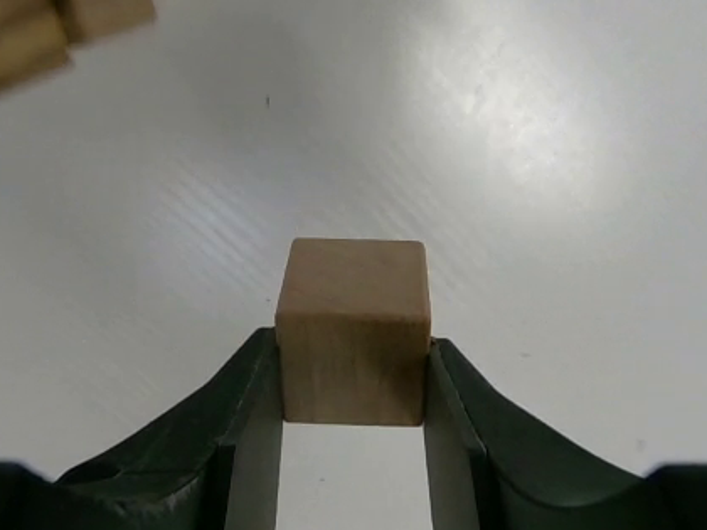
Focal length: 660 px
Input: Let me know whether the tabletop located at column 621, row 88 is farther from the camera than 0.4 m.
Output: No
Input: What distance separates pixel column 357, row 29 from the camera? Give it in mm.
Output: 218
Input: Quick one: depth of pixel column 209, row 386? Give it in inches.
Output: 4.1
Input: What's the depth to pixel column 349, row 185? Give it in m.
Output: 0.243
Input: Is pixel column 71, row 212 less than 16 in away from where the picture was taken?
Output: Yes
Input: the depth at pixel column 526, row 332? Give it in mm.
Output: 270
